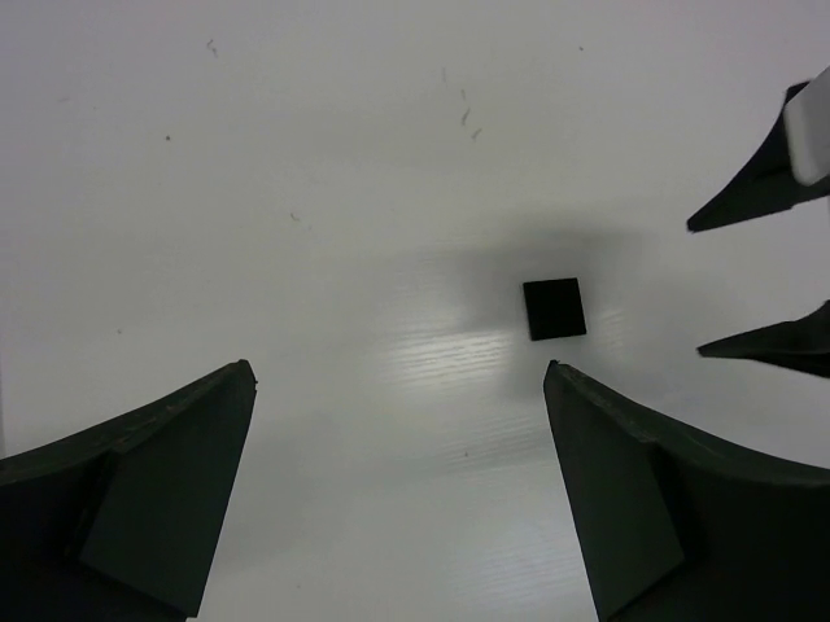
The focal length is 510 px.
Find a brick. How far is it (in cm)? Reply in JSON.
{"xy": [554, 309], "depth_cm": 41.4}
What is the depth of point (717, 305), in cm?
44.8
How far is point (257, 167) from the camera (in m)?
0.38
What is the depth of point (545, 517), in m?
0.39
